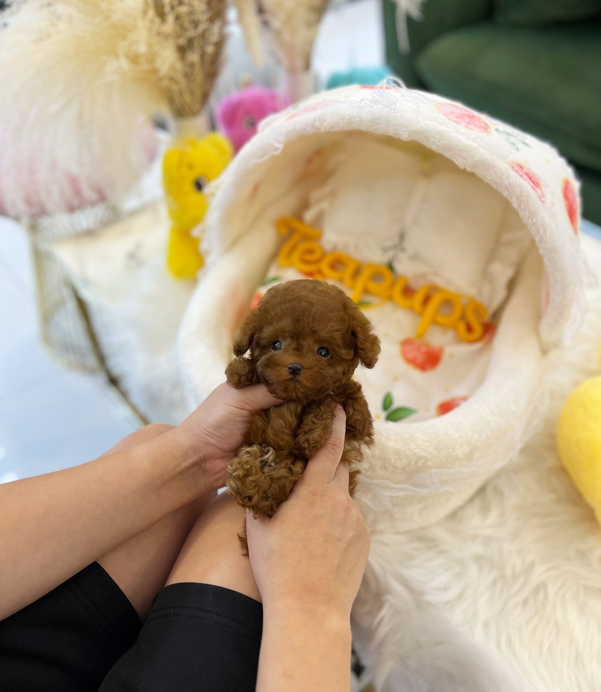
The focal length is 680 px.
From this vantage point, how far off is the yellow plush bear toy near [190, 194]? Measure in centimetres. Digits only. 98.1
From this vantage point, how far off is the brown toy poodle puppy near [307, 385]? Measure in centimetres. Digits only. 55.3
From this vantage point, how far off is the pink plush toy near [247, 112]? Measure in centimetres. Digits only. 113.2
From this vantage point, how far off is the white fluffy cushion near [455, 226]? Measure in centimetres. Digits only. 89.2
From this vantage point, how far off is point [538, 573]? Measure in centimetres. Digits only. 73.9
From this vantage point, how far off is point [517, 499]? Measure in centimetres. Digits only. 80.0
